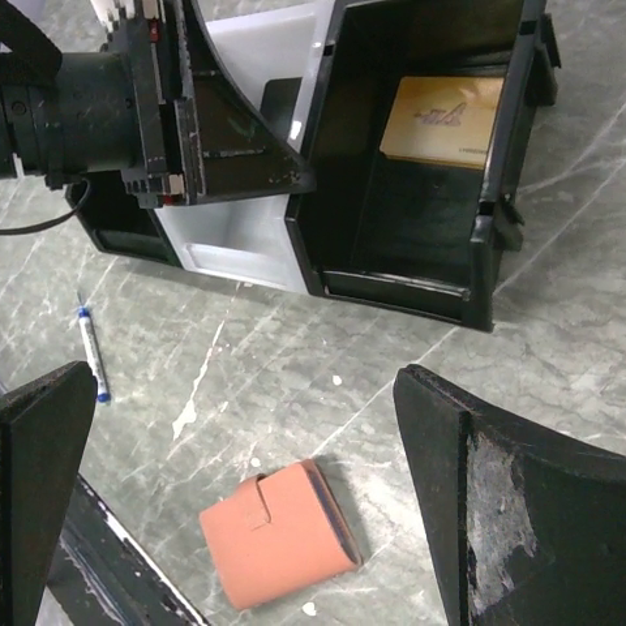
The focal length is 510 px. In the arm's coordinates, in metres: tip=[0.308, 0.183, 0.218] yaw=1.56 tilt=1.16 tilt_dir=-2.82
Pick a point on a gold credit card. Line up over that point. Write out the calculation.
Gold credit card: at (441, 120)
Where the gripper would land: (460, 382)
Offset right in the picture ≈ 0.000 m
Offset up in the picture ≈ 0.171 m
Picture right, in the arm's axes = (cos(yaw), sin(yaw)) = (cos(1.56), sin(1.56)) = (0.011, 1.000)
Picture up, in the arm's axes = (-sin(yaw), cos(yaw)) = (-1.000, 0.011)
Move = offset right * picture right + offset up * picture up = 0.000 * (0.011, 1.000) + 0.171 * (-1.000, 0.011) = (-0.171, 0.002) m
Goal = tip + move = (0.308, 0.183) + (-0.171, 0.002) = (0.137, 0.185) m
Length of the move = sqrt((-0.171)^2 + 0.002^2) = 0.171 m
Already lined up (within 0.02 m)? 0.171 >= 0.02, so no
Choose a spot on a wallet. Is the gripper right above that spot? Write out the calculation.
Wallet: at (278, 537)
Where the gripper would land: (460, 382)
Offset right in the picture ≈ -0.120 m
Offset up in the picture ≈ -0.104 m
Picture right, in the arm's axes = (cos(yaw), sin(yaw)) = (cos(1.56), sin(1.56)) = (0.011, 1.000)
Picture up, in the arm's axes = (-sin(yaw), cos(yaw)) = (-1.000, 0.011)
Move = offset right * picture right + offset up * picture up = -0.120 * (0.011, 1.000) + (-0.104) * (-1.000, 0.011) = (0.103, -0.121) m
Goal = tip + move = (0.308, 0.183) + (0.103, -0.121) = (0.411, 0.062) m
Length of the move = sqrt(0.103^2 + (-0.121)^2) = 0.159 m
Lined up (within 0.02 m)? 0.159 >= 0.02, so no
